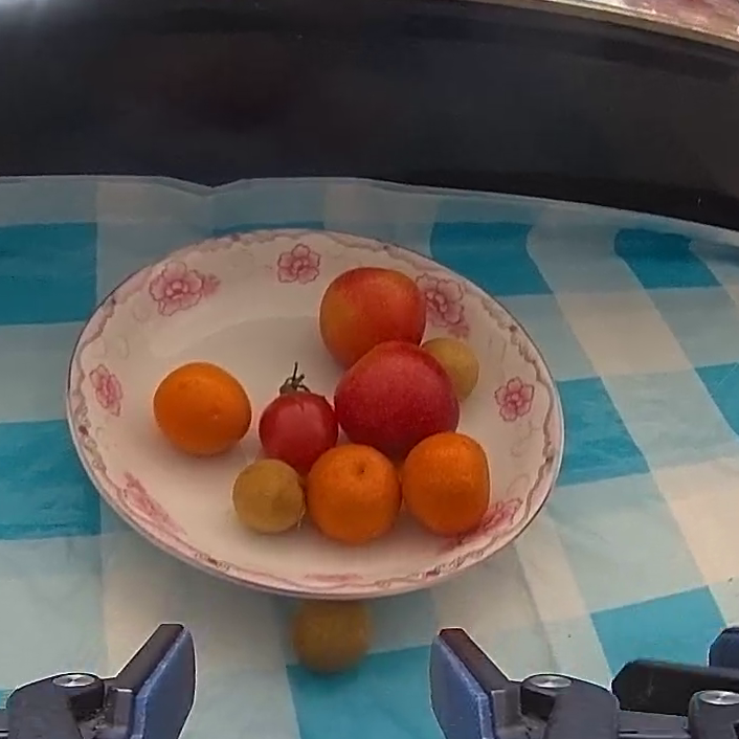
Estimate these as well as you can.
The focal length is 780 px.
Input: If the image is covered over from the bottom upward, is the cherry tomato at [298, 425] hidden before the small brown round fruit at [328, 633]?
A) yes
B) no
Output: B)
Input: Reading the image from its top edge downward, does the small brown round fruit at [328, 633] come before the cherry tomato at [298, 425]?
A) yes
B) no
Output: B)
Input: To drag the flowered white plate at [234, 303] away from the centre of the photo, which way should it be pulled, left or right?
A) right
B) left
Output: B)
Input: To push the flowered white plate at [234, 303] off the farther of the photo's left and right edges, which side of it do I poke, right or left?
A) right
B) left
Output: B)
